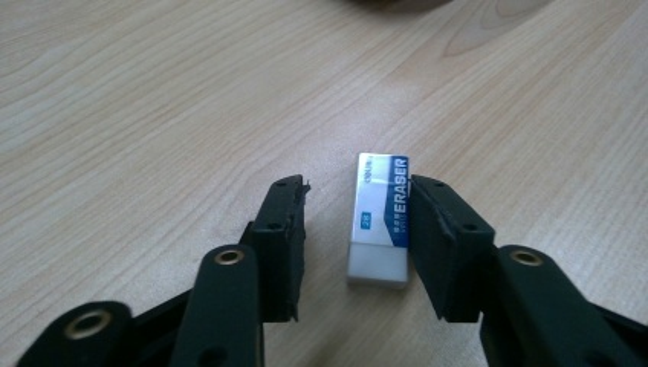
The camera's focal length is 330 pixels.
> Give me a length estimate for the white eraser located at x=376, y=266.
approximately 38 mm
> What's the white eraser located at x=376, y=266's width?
approximately 15 mm
